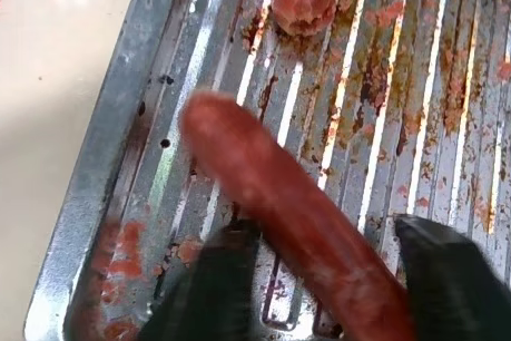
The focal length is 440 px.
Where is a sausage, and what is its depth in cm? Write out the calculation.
Pixel: (307, 252)
Endpoints: (301, 279), (358, 231)
Size in pixels = √((358 - 301)² + (279 - 231)²) = 75 px
Actual size ≈ 1.7 cm
Distance from the camera = focal length × actual size / size in pixels = 440 × 1.7 / 75 = 10.0 cm
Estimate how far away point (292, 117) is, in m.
0.117
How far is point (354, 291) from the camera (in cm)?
9.6
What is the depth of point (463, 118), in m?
0.128
